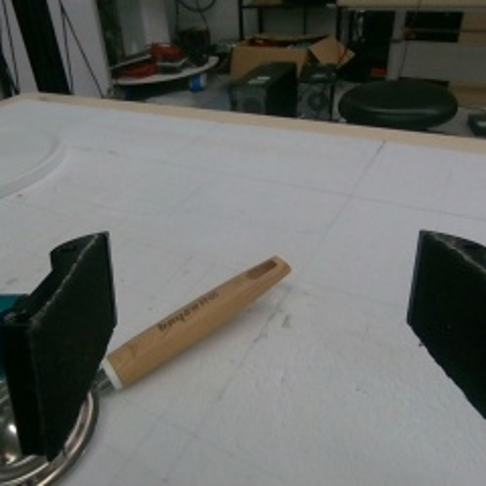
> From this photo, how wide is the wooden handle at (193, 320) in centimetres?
2.0
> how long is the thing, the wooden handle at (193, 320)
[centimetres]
11.8
